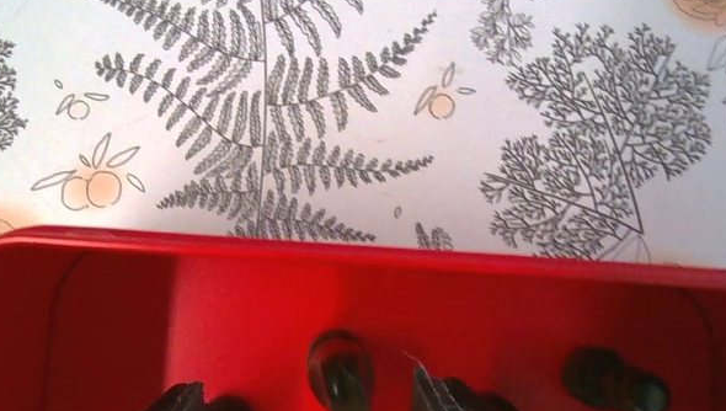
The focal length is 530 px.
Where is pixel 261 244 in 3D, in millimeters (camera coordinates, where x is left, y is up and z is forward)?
(19, -7, 94)

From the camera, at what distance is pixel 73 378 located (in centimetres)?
13.7

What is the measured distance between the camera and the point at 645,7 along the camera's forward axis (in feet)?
0.547

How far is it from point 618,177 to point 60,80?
0.541 feet

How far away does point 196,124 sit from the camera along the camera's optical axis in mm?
150

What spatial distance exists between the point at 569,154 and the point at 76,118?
0.470 feet

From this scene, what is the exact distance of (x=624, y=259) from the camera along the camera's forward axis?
6.23 inches

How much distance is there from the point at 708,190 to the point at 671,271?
3.09 inches

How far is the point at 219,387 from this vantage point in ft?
0.463

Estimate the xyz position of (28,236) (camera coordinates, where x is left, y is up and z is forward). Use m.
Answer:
(0.058, -0.005, 0.085)

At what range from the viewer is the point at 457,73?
0.159 meters

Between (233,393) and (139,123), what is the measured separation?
81 millimetres

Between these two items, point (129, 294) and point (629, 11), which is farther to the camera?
point (629, 11)

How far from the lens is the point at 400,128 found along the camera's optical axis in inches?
6.13

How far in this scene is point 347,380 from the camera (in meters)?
0.111

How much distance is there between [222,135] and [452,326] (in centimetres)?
8.5

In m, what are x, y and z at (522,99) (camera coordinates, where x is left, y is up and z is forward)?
(-0.046, 0.031, 0.160)

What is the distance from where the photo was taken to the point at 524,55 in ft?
0.530

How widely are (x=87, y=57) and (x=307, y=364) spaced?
0.109 m
